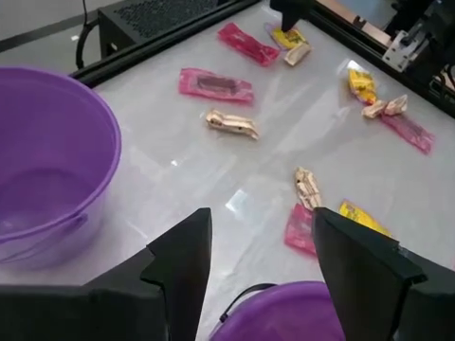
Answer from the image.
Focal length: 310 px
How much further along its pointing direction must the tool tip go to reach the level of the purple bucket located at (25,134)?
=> 17 centimetres.
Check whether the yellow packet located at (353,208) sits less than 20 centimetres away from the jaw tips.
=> No.
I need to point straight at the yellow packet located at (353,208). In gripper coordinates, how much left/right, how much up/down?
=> Right by 15 centimetres, then down by 13 centimetres.
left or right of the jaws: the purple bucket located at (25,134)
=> Left.
